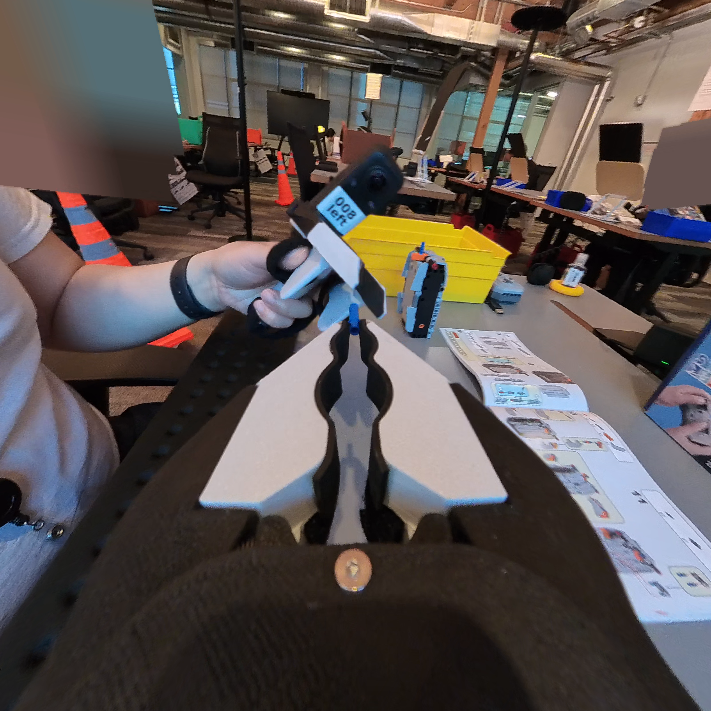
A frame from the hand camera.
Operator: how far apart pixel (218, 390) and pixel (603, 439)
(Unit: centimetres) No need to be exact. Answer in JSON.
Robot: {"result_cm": 38}
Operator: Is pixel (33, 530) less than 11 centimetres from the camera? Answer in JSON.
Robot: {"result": false}
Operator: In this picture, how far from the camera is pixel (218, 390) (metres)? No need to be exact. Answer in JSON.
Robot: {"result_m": 0.29}
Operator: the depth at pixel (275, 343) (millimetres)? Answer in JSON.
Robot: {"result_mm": 369}
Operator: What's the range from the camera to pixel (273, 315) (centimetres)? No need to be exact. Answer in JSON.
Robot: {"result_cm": 28}
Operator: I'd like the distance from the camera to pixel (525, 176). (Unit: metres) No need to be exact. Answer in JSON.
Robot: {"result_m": 3.14}
